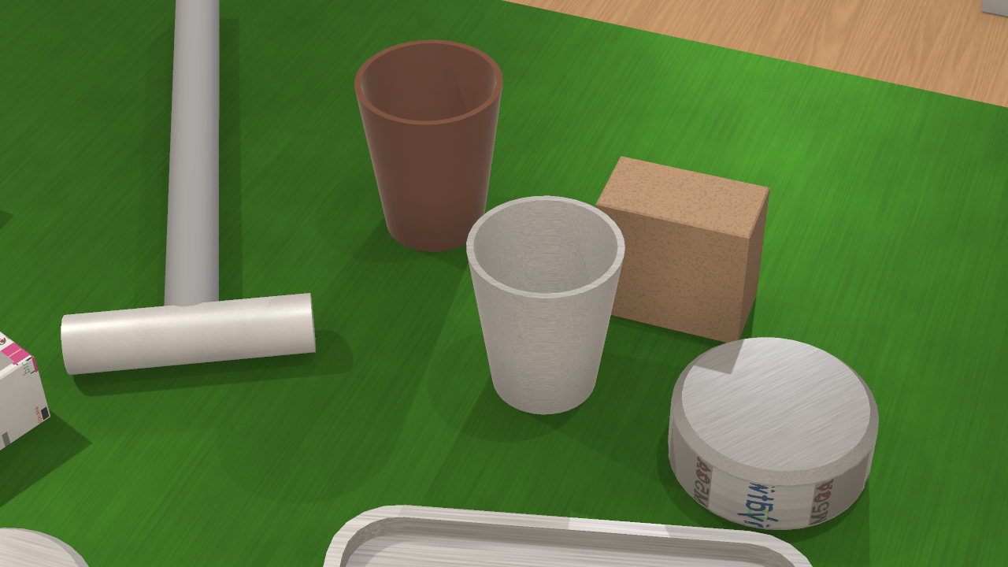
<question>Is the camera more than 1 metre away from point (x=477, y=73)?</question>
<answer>no</answer>
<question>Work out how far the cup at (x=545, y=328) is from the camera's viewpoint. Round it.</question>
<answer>Roughly 0.69 metres.</answer>
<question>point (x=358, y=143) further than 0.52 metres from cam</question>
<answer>yes</answer>
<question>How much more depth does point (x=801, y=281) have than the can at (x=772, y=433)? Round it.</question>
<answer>Estimated 0.12 metres.</answer>
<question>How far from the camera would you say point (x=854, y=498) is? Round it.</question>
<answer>Depth: 0.69 metres.</answer>
